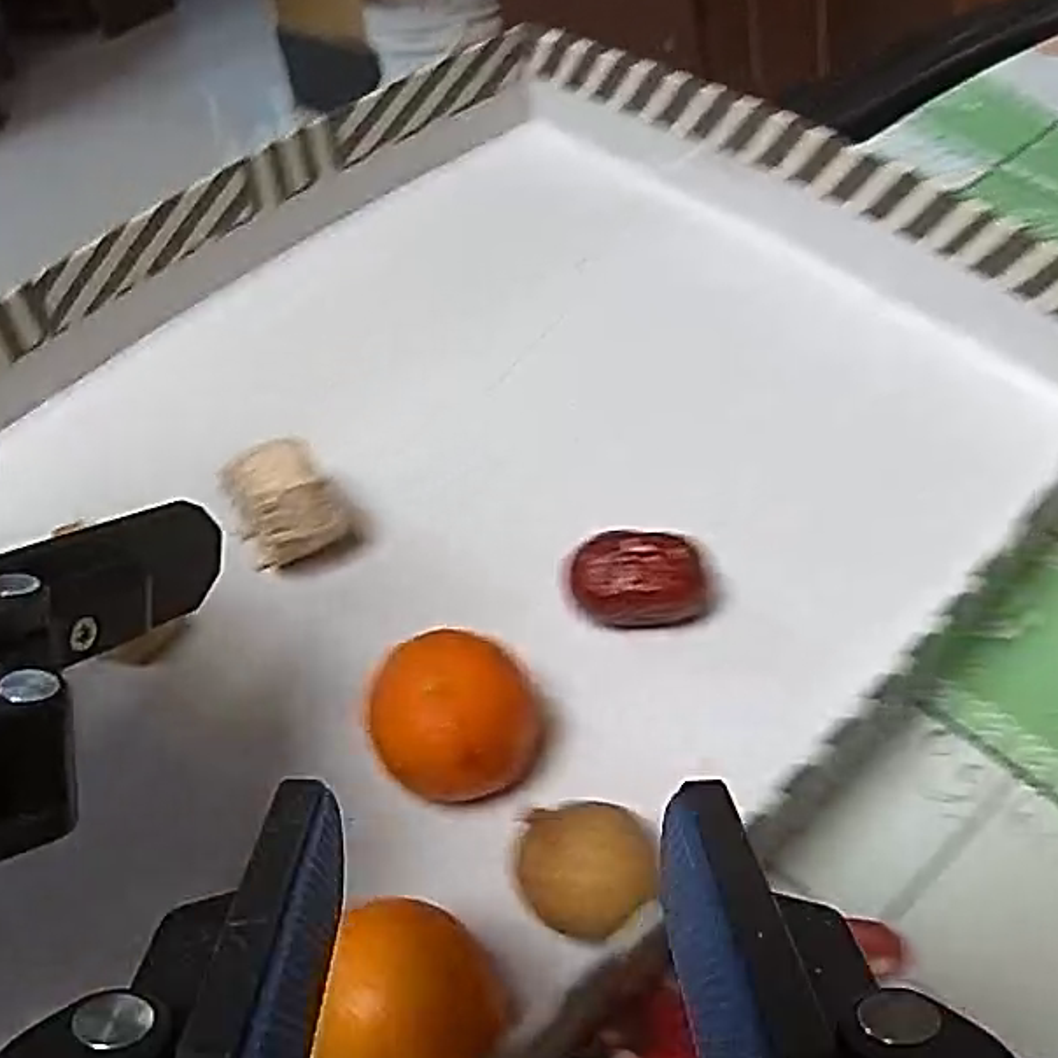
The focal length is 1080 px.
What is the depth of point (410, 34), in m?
1.763
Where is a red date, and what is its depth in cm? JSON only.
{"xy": [626, 573], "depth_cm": 21.0}
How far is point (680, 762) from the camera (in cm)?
19.6
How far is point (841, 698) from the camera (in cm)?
20.0
